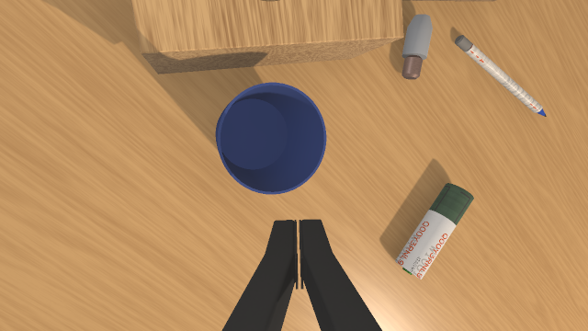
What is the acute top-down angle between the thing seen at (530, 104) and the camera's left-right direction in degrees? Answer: 30 deg
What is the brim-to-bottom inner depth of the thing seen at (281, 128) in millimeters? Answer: 54 millimeters
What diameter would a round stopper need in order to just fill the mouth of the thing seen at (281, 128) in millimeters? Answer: 47 millimeters
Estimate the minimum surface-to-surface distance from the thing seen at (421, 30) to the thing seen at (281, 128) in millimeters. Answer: 84 millimeters
